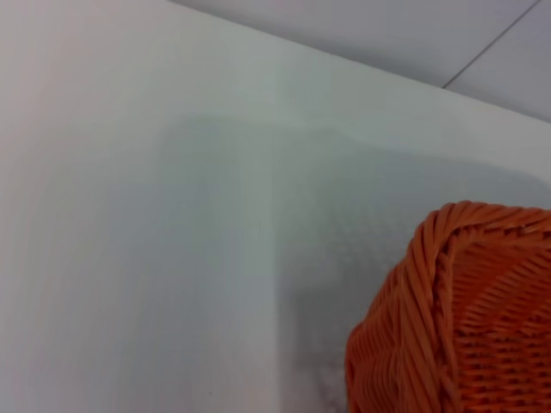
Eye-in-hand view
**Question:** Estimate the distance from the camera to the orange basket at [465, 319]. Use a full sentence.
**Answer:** Seen from the camera, the orange basket at [465, 319] lies at a depth of 298mm.

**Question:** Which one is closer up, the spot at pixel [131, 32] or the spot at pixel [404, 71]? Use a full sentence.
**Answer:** The nearer to the camera, of the spot at pixel [131, 32] and the spot at pixel [404, 71], is the spot at pixel [131, 32].

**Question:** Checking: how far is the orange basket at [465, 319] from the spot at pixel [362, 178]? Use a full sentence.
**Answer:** Measured in 3D, the distance from the orange basket at [465, 319] to the spot at pixel [362, 178] is 101mm.

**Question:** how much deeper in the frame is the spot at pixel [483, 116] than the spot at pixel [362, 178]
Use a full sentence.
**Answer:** Relative to the camera, the spot at pixel [483, 116] is deeper than the spot at pixel [362, 178] by 85mm.

